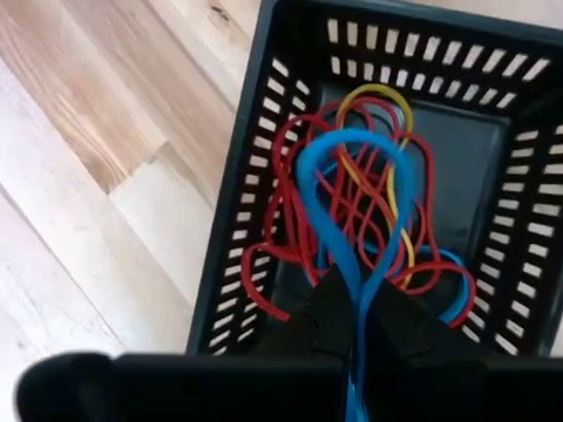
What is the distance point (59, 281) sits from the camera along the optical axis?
21.0cm

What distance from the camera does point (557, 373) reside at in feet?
0.105

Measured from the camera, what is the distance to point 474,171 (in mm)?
157

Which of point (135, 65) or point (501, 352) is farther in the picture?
point (135, 65)

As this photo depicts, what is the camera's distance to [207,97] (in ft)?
0.610

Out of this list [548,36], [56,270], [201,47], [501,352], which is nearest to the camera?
[548,36]

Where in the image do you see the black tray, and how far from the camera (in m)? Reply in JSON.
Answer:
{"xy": [536, 176], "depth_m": 0.129}

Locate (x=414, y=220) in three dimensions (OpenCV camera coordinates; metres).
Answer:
(0.058, 0.004, 0.161)

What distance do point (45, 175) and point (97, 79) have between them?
0.189 feet

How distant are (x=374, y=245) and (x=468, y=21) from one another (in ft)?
0.302

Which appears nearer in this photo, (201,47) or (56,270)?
(201,47)

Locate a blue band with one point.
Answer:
[357, 217]

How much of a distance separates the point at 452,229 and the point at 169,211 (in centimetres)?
13.4

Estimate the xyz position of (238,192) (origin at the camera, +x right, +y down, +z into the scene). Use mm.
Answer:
(-14, -6, 131)

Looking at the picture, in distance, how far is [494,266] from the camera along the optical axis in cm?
14.2

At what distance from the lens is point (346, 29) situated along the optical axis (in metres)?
0.128

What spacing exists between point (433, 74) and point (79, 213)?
182 mm

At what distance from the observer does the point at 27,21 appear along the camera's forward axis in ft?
0.674

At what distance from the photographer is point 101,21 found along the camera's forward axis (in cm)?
19.6
